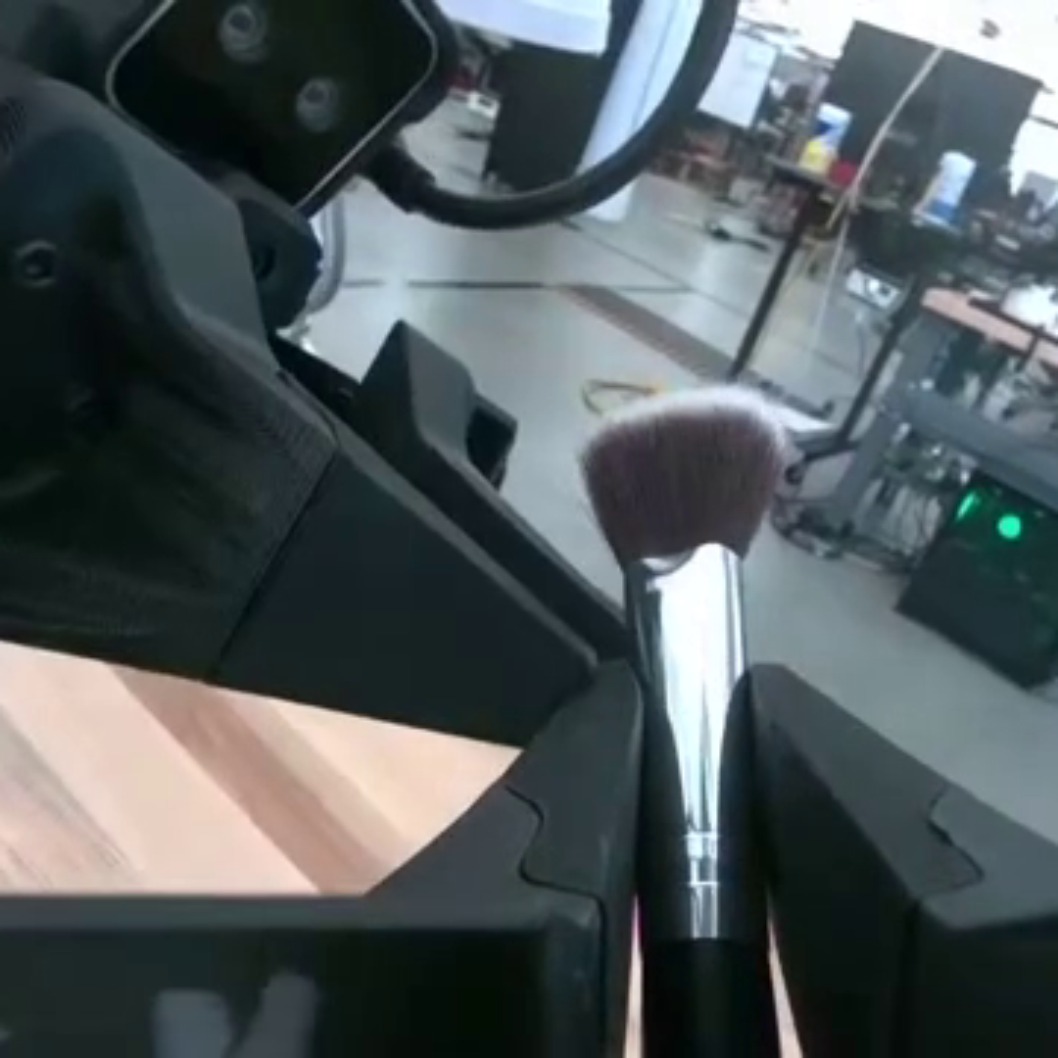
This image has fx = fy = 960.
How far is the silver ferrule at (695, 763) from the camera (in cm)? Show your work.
Real size: about 3.7 cm
Endpoints: (687, 557), (702, 939)
Size in pixels = sqrt((702 - 687)^2 + (939 - 557)^2) = 382 px
Depth = focal length * real size / size in pixels = 960 * 3.7 / 382 = 9.3 cm
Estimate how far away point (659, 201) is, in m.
5.369
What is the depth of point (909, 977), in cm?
6.0
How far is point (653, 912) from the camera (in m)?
0.085
